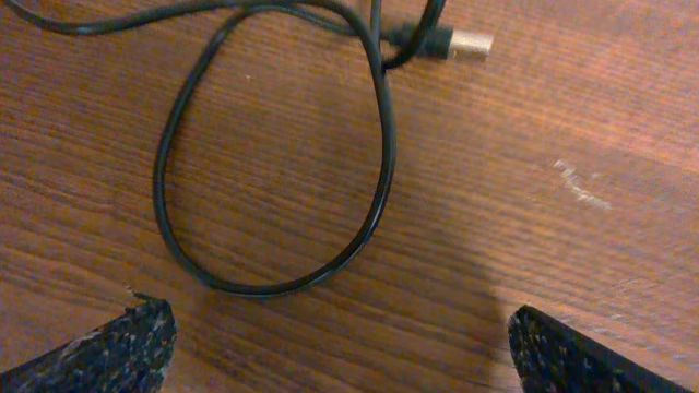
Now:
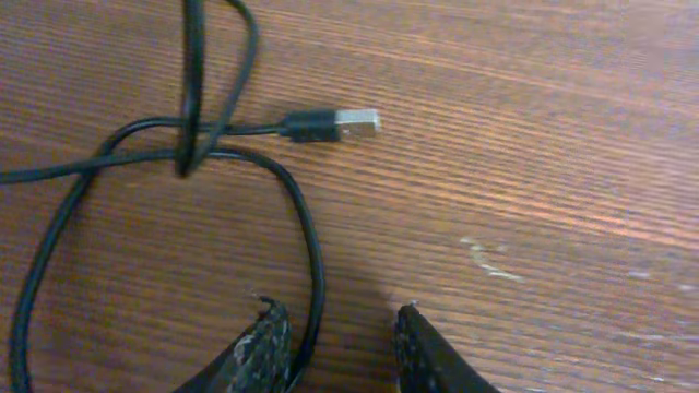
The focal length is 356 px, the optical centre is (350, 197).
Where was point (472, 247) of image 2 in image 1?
[566, 170]
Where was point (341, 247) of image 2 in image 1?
[437, 154]
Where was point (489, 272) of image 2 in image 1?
[580, 195]
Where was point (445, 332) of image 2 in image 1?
[527, 242]
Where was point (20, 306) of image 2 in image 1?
[161, 169]
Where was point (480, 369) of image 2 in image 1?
[556, 278]
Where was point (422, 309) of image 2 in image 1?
[508, 219]
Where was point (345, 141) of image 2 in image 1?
[451, 56]
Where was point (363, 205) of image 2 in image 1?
[462, 118]
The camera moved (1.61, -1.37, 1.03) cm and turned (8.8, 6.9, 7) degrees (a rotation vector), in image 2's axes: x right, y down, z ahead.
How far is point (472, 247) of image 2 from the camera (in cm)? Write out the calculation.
Same point in image 1: (566, 170)
Lens distortion: small
Corrected for the turn = (566, 170) rotated by (-8.8, -6.9, -7) degrees = (509, 203)
Shift in y = 203 - 247 = -44 px
Pixels from centre = 203 - 197 = 6 px
Depth = (focal length * move down - pixels from centre * move ahead) / shift = (356 * (-1.37) - 6 * 1.03) / (-44) = (-487.72 - 6.18) / (-44) = -493.9 / (-44) = 11.2 cm
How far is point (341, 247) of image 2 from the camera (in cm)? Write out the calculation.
Same point in image 1: (437, 154)
Lens distortion: small
Corrected for the turn = (437, 154) rotated by (-8.8, -6.9, -7) degrees = (390, 202)
Shift in x = 390 - 341 = 49 px
Pixels from centre = 390 - 350 = 40 px
Depth = (focal length * move right - pixels from centre * move ahead) / shift = (356 * 1.61 - 40 * 1.03) / 49 = (573.16 - 41.2) / 49 = 531.96 / 49 = 10.9 cm
